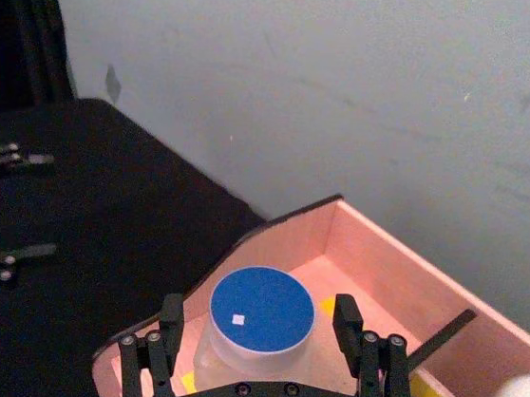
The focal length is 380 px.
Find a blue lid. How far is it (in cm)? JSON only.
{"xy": [261, 308], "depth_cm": 14.5}
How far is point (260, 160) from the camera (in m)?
0.44
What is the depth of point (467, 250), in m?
0.28
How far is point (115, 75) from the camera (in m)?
0.67
